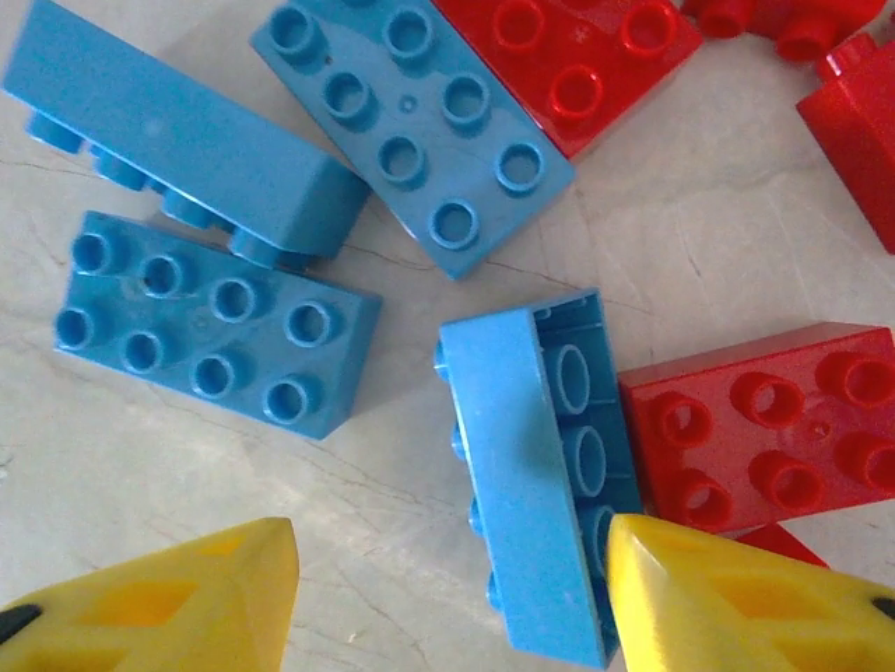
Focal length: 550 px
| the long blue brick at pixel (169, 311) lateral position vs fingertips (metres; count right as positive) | -0.058 |
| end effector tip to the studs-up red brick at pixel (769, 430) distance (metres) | 0.064 |
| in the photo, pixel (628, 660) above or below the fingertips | below |
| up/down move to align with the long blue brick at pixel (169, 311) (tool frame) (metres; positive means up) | +0.027 |
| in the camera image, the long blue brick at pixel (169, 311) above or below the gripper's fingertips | above |
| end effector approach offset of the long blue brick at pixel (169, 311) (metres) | 0.036 |
